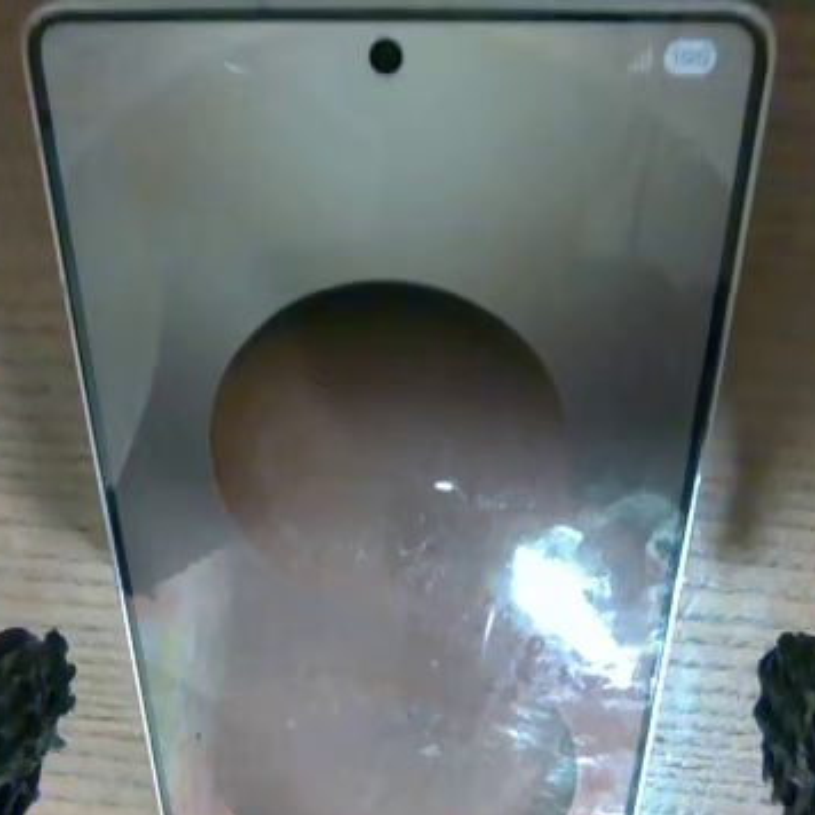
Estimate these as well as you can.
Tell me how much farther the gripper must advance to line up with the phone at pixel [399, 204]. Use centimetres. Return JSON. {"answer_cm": 1.7}
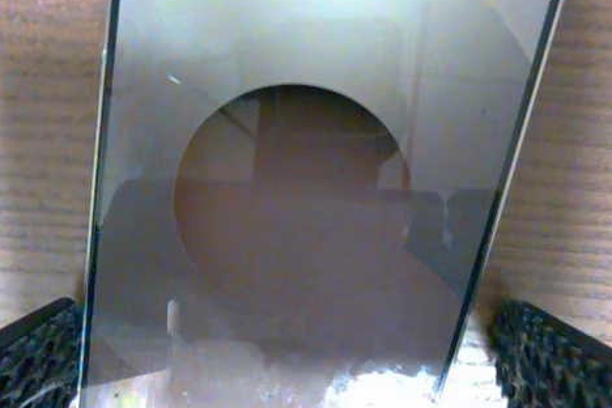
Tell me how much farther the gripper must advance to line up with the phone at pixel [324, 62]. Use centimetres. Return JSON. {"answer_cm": 1.3}
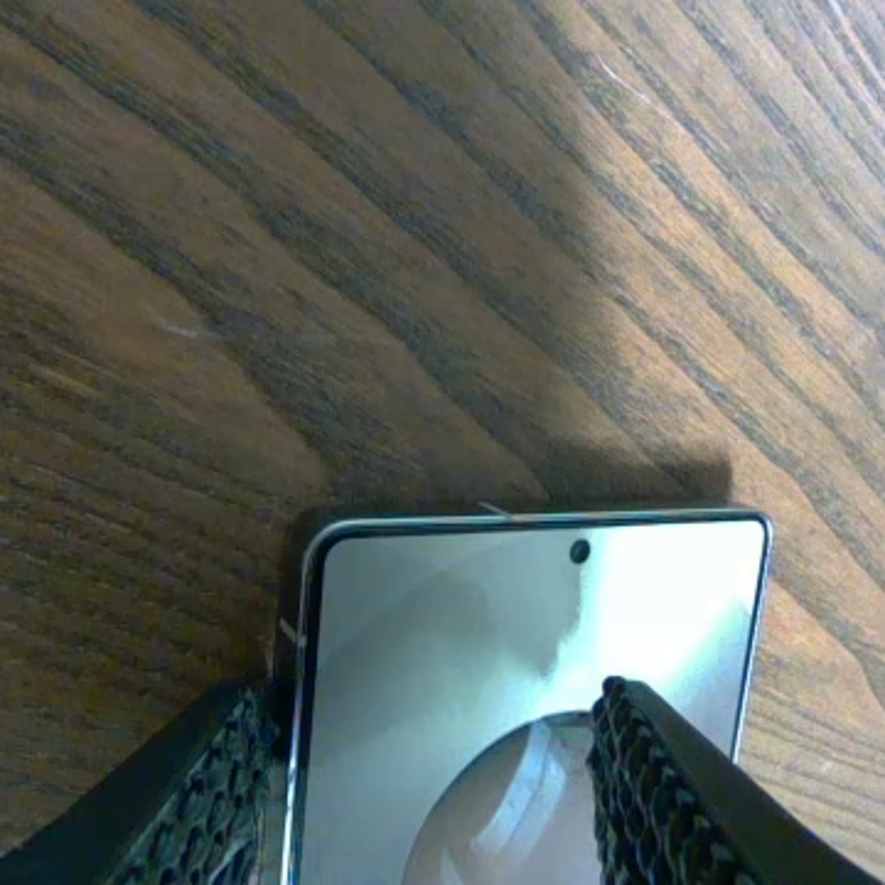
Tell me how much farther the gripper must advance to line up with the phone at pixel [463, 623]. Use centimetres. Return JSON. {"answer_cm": 1.1}
